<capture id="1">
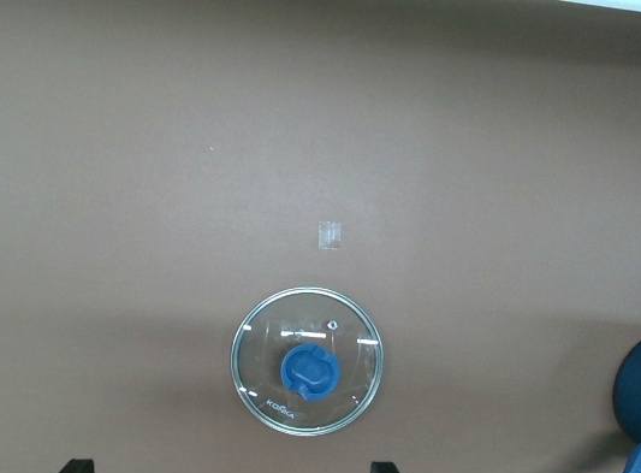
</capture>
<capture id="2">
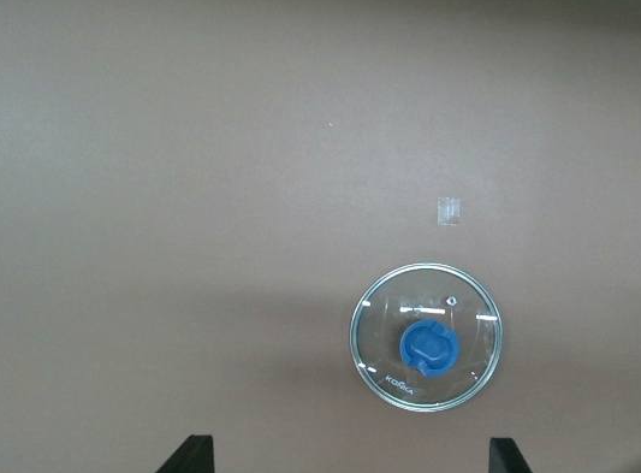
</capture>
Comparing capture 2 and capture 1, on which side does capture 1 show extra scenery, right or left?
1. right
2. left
1
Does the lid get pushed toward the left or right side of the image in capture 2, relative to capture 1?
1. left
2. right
2
